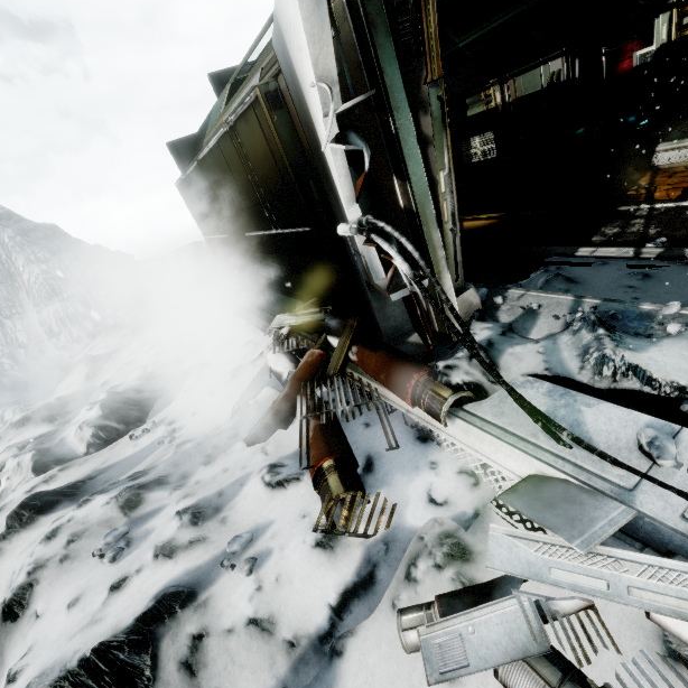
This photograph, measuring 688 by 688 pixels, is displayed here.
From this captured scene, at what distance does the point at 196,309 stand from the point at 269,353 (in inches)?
219

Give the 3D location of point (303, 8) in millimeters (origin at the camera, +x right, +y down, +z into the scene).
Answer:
(-195, -1610, 1729)

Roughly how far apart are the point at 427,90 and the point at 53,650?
4188 millimetres

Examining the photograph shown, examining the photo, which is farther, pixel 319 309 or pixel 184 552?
pixel 319 309

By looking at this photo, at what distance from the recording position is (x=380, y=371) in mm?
3178

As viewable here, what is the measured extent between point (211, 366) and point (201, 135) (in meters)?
6.12

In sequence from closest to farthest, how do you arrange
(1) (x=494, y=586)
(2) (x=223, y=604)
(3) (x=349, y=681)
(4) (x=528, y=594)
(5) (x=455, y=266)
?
1. (4) (x=528, y=594)
2. (1) (x=494, y=586)
3. (3) (x=349, y=681)
4. (2) (x=223, y=604)
5. (5) (x=455, y=266)

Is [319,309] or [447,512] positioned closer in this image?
[447,512]

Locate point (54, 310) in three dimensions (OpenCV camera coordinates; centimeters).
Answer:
(-876, -100, 1100)

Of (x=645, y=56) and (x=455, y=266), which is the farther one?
(x=645, y=56)

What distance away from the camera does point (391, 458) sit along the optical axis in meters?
2.70

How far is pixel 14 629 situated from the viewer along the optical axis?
243 centimetres

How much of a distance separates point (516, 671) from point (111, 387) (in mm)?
7170

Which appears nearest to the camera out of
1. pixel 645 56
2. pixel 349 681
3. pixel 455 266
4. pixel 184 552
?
pixel 349 681

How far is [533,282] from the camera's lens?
14.8 feet

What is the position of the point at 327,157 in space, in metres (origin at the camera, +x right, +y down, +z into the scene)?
(-0.11, -1.33, 2.57)

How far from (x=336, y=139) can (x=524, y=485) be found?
7.54 feet

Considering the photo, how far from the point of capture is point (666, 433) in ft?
6.18

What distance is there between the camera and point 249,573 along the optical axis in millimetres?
2257

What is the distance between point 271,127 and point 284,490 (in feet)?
11.7

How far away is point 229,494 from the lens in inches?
114

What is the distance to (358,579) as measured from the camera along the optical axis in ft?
7.09

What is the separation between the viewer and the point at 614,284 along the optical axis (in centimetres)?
387
